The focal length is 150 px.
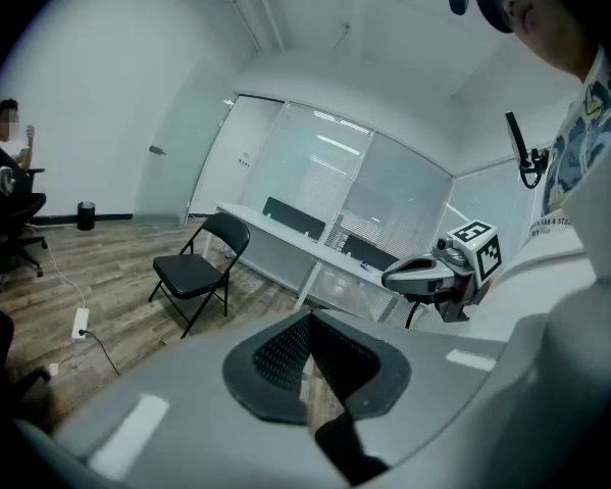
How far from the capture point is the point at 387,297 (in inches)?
73.99

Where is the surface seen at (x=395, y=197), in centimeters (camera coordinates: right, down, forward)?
(111.0, -57.3, 168.8)

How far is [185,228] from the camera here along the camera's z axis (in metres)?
2.154

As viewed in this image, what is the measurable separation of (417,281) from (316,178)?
182.1 cm

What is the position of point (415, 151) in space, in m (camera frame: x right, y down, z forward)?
(1.429, -1.191, 1.536)

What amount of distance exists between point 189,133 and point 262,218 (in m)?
1.656

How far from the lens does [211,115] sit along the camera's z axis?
1631 mm

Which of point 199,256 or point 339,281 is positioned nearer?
point 199,256

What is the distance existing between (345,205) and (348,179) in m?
0.330

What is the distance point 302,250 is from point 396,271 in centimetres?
112.2

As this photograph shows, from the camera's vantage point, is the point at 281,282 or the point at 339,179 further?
the point at 281,282

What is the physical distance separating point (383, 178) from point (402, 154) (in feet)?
1.448

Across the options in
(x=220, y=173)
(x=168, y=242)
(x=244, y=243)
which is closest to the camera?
(x=244, y=243)

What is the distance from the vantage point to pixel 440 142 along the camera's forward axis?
146.9 cm

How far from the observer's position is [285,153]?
1795 mm

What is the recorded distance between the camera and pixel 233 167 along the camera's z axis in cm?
303.5

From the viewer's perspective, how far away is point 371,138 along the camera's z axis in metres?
1.600

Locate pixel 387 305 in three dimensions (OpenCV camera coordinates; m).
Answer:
(1.063, 0.815, 1.818)

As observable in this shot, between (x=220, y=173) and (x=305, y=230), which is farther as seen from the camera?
(x=220, y=173)

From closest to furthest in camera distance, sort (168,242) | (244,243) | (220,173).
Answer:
(244,243)
(168,242)
(220,173)

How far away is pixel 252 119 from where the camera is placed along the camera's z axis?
2700mm

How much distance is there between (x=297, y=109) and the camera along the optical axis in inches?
66.25

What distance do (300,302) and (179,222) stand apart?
7.556 ft
